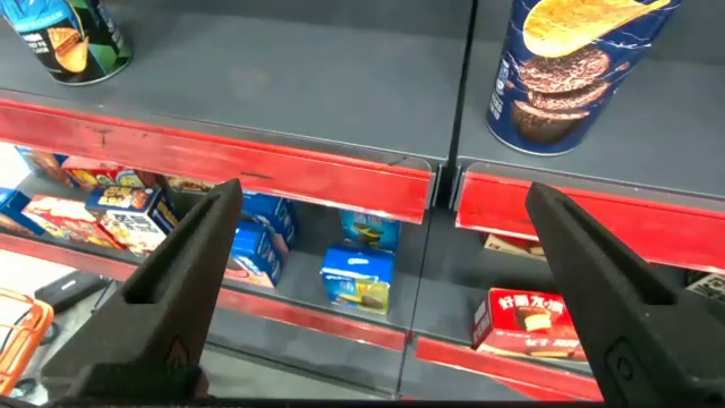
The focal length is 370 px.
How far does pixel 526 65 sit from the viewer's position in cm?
22.2

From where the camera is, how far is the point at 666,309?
0.246ft

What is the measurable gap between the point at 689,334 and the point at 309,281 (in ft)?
1.92

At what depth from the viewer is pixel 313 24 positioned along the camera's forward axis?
1.143 ft

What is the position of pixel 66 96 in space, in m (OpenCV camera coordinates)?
(-0.237, -0.087, 0.297)

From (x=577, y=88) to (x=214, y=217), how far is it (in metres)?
0.21

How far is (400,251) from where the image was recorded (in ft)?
2.18

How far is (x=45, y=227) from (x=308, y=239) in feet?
1.57

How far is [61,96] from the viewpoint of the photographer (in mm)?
297

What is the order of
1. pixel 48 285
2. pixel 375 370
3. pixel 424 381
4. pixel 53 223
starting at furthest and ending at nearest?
pixel 48 285 → pixel 375 370 → pixel 424 381 → pixel 53 223

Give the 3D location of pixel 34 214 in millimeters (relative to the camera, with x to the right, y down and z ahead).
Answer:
(-565, 16, 641)

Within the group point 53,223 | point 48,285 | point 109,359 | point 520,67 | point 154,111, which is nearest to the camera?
point 109,359

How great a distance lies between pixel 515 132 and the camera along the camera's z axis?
0.25m

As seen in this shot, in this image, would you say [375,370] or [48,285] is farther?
[48,285]

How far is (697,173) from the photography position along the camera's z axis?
23.4 centimetres

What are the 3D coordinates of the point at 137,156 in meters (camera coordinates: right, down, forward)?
(-0.182, -0.039, 0.302)

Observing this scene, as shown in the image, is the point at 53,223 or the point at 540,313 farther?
the point at 53,223

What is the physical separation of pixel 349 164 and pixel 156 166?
162 millimetres

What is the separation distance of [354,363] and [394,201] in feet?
2.92

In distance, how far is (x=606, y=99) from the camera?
21.4 centimetres

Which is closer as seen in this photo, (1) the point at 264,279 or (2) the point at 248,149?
(2) the point at 248,149

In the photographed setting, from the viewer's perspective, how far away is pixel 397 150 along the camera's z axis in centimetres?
26.5

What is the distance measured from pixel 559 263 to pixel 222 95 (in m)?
0.28
